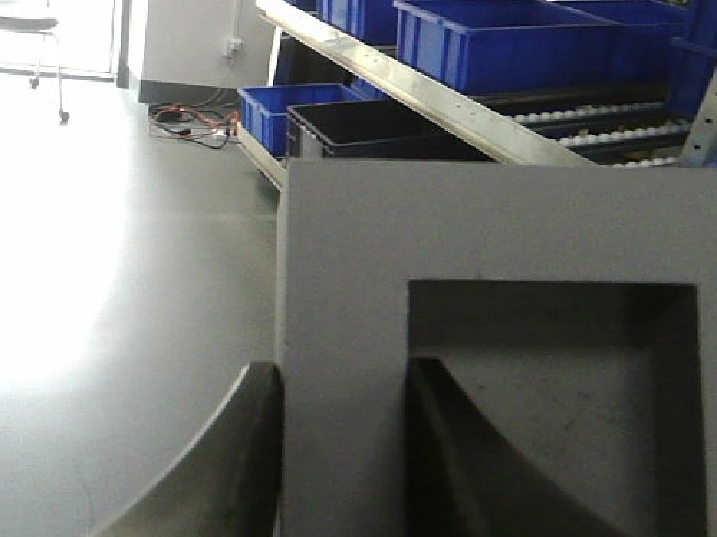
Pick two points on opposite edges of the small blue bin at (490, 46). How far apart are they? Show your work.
Real size: about 53.0 cm
Edge pixels: (398, 46), (611, 46)
Apparent size = 611 - 398 = 213 px
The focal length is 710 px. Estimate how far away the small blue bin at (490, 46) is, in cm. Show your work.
Depth = focal length * real size / apparent size = 710 * 53.0 / 213 = 176.7 cm
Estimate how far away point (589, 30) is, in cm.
172.8
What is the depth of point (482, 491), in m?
0.079
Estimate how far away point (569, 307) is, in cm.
15.7
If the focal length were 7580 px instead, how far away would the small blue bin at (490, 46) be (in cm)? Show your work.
Depth = focal length * real size / apparent size = 7580 * 53.0 / 213 = 1886.1 cm
